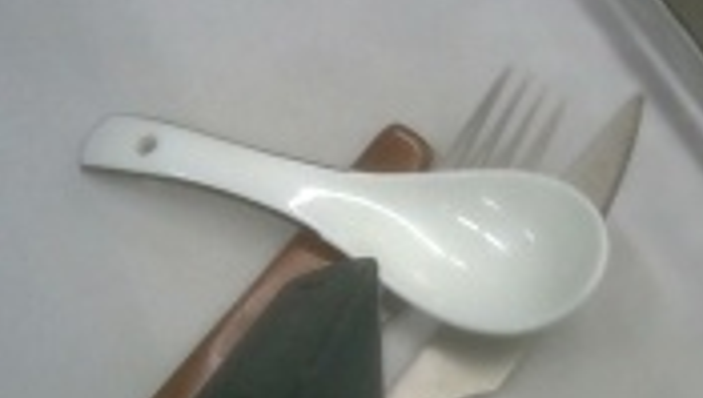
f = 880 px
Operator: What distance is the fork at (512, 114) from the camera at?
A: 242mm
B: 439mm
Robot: A
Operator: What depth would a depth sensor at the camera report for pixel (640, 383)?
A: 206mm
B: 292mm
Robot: A
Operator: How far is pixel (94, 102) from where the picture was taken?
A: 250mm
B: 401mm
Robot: A
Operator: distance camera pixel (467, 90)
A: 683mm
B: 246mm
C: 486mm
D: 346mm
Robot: B
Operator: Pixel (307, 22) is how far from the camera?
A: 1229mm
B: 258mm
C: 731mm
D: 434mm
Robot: B
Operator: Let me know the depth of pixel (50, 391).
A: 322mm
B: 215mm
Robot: B
